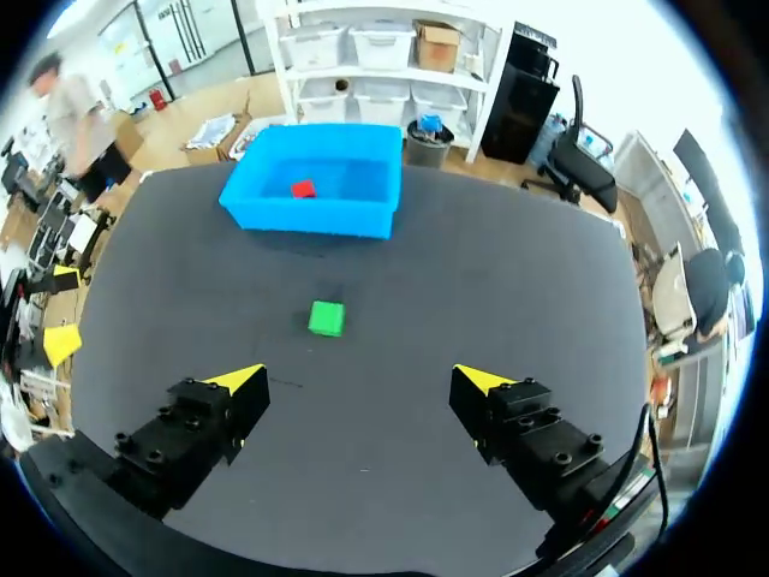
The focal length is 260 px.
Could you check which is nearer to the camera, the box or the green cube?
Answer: The green cube.
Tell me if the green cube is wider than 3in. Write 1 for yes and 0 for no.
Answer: 0
